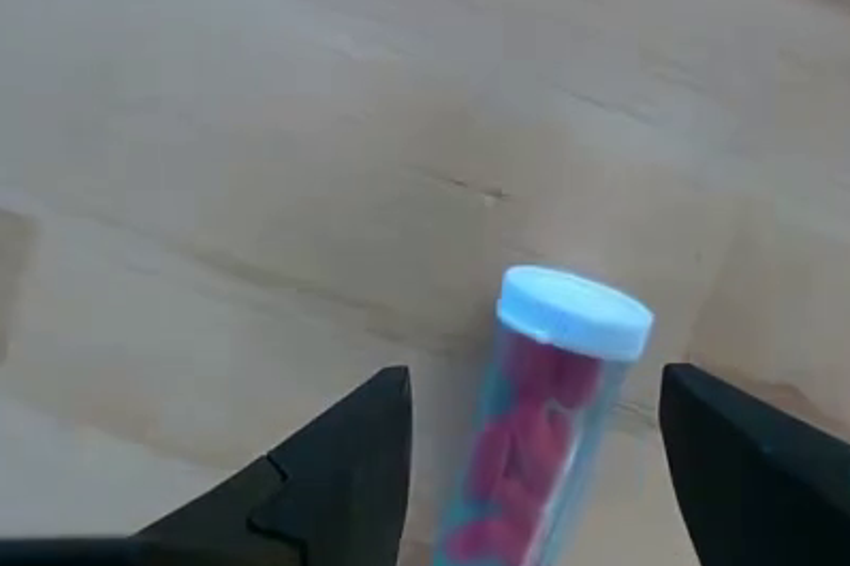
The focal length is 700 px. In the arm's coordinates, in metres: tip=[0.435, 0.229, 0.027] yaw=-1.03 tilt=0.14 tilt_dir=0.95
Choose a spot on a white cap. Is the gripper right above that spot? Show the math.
White cap: pixel (575, 315)
Spot straight below the gripper: (546, 370)
Gap right in the image ≈ 0.005 m
Gap up in the image ≈ 0.010 m
Image right, in the arm's axes = (cos(yaw), sin(yaw)) = (cos(-1.03), sin(-1.03)) = (0.515, -0.857)
Image up, in the arm's axes = (-sin(yaw), cos(yaw)) = (0.857, 0.515)
Move = gap right · image right + gap up · image up = 0.005 · (0.515, -0.857) + 0.010 · (0.857, 0.515) = (0.011, 0.001) m
Goal = tip + move = (0.435, 0.229) + (0.011, 0.001) = (0.446, 0.230) m
Distance to move = √(0.011² + 0.001²) = 0.011 m
Lined up (within 0.02 m)? 0.011 < 0.02, so yes
